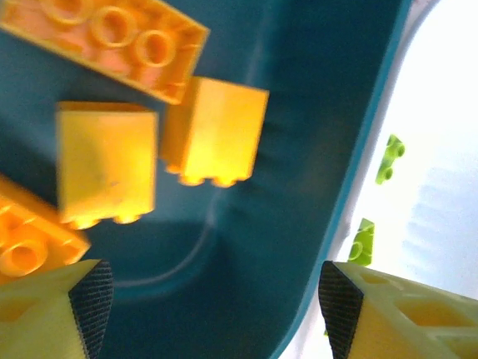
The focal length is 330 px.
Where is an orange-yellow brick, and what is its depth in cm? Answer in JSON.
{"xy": [212, 132], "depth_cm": 12.7}
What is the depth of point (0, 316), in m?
0.068
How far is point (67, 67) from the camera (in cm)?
12.7
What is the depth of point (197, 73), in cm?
15.1
